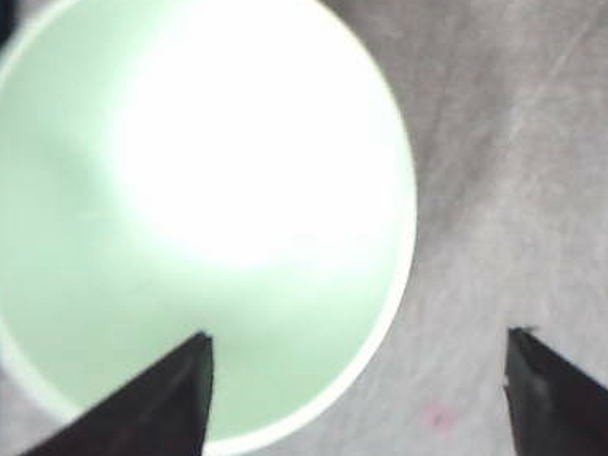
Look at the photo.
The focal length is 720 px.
(1) Which object has the greater depth, the point at (185, 246) or the point at (130, 437)? Answer in a sentence.
Solution: I'd go with the point at (185, 246).
(2) How far does the point at (141, 290) lie from the point of view of this shot? Use inches. Answer in a sentence.
Solution: It's 10.5 in away.
(3) How far away from the viewer does the point at (59, 378) sit? Use inches. Tell me briefly.
Solution: About 8.9 in from the camera.
(4) the depth at the point at (417, 273)? Use inches. Tell me briefly.
Solution: 9.5 in from the camera.
(5) What distance is the point at (495, 416) from the camera at? Use inches. Tell me briefly.
Solution: 9.3 in.
